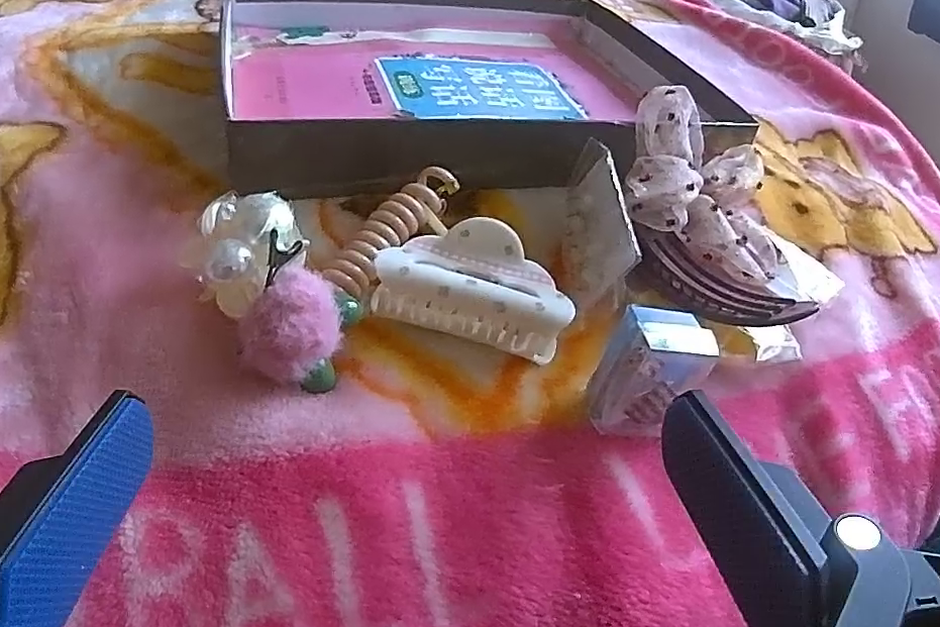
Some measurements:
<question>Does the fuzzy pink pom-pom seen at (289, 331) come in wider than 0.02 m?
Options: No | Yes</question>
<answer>Yes</answer>
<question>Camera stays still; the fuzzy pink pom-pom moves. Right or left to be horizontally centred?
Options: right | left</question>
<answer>right</answer>
